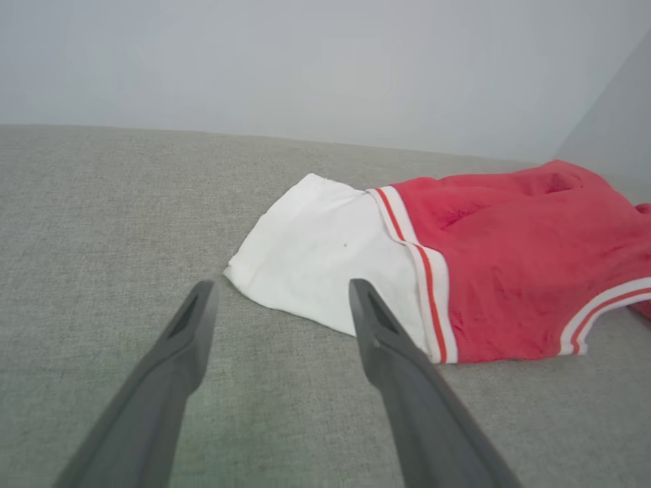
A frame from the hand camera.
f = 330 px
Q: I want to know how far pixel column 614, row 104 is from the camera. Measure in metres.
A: 0.73
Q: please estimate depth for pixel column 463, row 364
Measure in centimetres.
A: 20
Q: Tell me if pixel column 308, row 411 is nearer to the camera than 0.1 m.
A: No.
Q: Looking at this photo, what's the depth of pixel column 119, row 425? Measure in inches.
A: 2
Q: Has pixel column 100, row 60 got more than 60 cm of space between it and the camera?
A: No.
